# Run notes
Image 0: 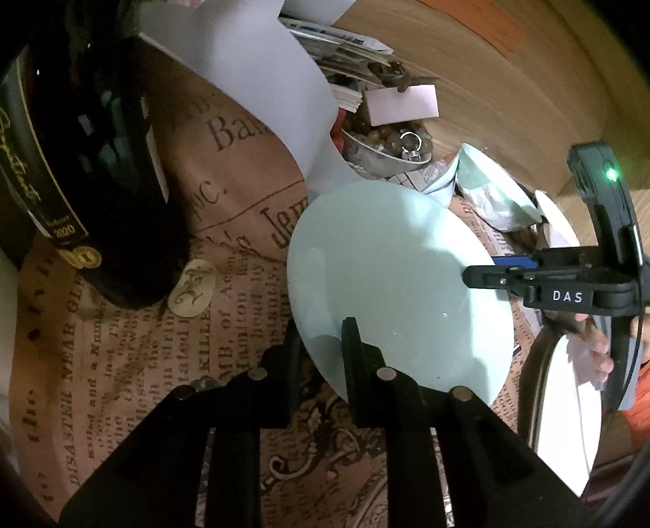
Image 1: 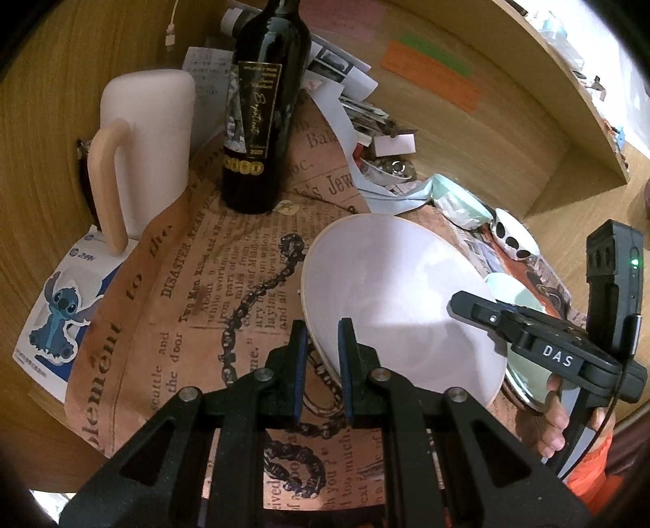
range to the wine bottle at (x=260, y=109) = 18.7 centimeters
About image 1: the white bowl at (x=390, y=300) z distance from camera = 19.5 centimeters
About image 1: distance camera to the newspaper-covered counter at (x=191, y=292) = 17.7 centimeters
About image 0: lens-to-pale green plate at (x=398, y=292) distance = 16.2 centimeters
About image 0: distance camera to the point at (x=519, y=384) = 14.2 centimeters
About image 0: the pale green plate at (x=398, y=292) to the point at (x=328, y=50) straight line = 16.3 centimeters
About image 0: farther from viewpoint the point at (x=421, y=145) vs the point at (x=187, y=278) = the point at (x=421, y=145)
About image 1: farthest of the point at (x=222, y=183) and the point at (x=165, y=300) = the point at (x=222, y=183)
